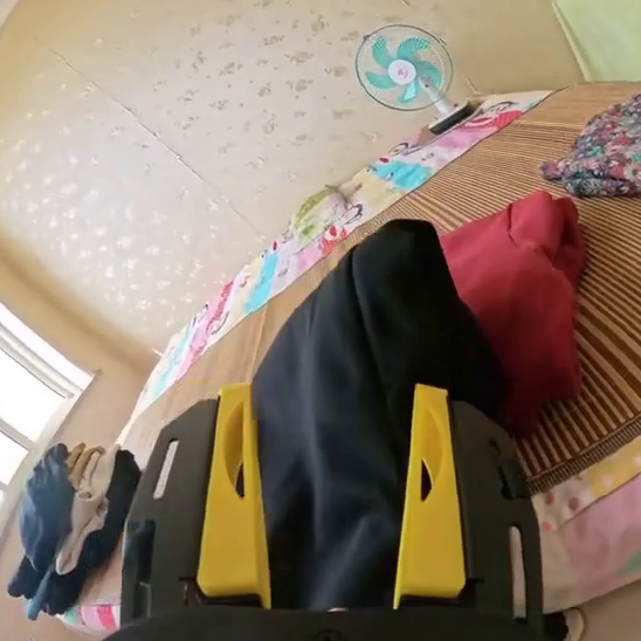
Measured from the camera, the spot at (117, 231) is 172 cm away.
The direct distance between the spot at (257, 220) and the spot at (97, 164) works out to 97 cm.
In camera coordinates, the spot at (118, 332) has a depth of 210 cm.
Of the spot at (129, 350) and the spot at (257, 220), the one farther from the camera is the spot at (129, 350).
